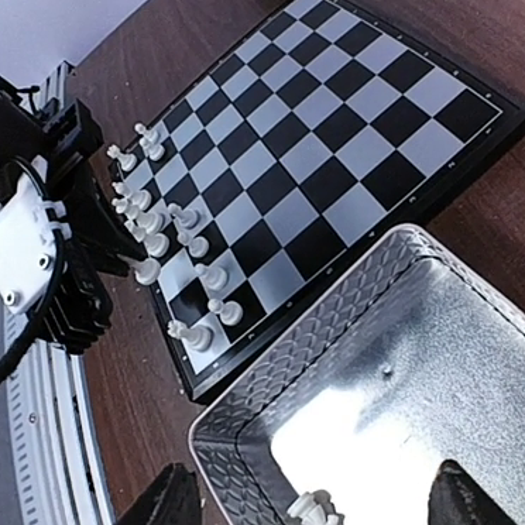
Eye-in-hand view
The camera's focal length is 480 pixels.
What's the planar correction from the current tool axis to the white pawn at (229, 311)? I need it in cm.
left by 5.0 centimetres, then down by 8.1 centimetres
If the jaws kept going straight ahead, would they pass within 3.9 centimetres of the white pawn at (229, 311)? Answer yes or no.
no
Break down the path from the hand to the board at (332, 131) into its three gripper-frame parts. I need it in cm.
right by 1.7 centimetres, then up by 1.8 centimetres, then forward by 26.6 centimetres
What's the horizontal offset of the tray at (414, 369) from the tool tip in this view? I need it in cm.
right by 5.7 centimetres
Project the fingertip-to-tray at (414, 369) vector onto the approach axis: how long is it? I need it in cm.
approximately 13.4 centimetres
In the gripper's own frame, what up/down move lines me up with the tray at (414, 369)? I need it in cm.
down by 8.0 centimetres
